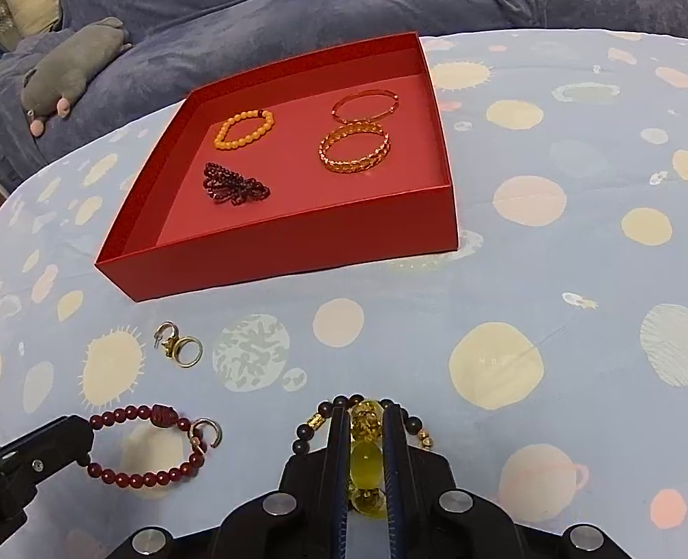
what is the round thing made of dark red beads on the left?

it's a beaded bracelet.

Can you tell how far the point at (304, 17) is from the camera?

79.7 cm

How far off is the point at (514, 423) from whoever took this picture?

17.3 cm

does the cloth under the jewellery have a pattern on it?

yes, it does

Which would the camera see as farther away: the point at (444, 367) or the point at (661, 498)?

the point at (444, 367)

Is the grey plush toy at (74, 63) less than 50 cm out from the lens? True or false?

false

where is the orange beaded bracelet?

it's in the red box, near the dark bunched-up beads.

